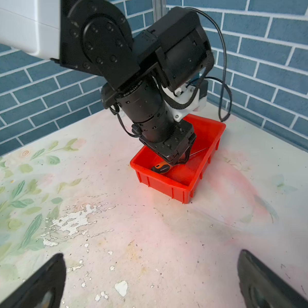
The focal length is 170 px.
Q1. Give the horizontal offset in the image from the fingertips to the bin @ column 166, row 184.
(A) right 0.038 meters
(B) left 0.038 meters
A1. A

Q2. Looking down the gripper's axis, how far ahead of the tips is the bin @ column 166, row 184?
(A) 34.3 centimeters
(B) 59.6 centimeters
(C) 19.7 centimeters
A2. C

